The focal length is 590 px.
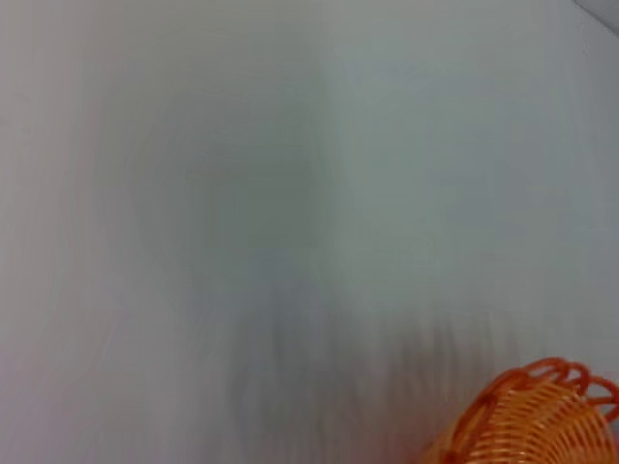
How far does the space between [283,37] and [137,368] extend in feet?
0.54

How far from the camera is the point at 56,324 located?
0.17 m

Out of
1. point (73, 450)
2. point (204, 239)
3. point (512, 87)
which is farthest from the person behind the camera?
point (512, 87)

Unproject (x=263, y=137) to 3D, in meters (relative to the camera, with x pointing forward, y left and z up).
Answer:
(0.246, 0.017, 0.041)

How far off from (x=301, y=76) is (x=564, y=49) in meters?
0.31

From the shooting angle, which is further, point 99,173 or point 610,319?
point 610,319

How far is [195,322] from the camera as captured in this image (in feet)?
0.66

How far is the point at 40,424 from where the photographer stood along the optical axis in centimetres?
16.3

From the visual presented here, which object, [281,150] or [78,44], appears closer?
[78,44]

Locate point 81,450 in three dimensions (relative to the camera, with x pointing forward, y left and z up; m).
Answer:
(0.168, 0.063, -0.061)

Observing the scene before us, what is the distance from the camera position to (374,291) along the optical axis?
0.27m

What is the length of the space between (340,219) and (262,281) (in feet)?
0.18

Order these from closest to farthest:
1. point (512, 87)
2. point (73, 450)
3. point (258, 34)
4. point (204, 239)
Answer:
point (73, 450) → point (204, 239) → point (258, 34) → point (512, 87)

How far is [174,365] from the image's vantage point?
193mm

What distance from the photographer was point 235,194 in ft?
0.75

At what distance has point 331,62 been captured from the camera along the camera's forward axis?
28.9cm

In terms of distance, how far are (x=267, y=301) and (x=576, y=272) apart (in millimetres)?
262

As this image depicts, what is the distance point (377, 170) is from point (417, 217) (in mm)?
33

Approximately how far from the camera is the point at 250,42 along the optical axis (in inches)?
10.12

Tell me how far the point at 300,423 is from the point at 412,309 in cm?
8.7

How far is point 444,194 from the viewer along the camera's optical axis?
0.32m

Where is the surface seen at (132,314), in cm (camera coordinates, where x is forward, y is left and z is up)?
(18.9, 5.4, -2.6)

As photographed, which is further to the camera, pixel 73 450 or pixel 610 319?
pixel 610 319
